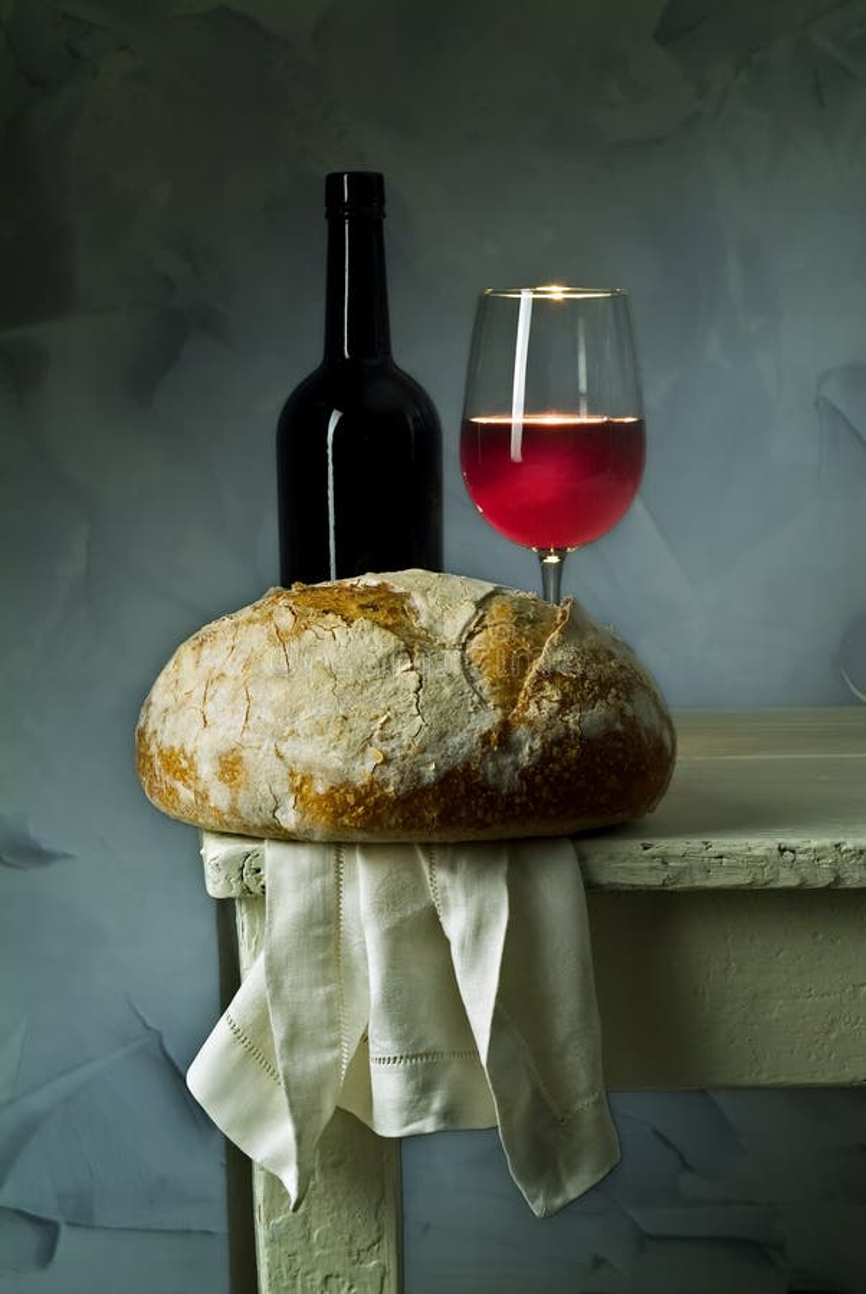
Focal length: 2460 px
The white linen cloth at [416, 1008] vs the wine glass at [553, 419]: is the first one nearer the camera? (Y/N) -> Y
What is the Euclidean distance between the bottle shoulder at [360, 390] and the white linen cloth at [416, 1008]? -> about 38.1 cm
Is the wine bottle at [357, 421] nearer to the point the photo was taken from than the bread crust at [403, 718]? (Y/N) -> N
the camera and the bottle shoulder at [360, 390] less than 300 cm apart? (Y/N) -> Y
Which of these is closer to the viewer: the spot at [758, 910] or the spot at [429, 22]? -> the spot at [758, 910]
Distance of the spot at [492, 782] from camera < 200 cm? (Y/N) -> Y
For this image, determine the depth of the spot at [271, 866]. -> about 104.6 cm
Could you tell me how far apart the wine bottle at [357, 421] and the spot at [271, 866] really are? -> about 31.8 cm
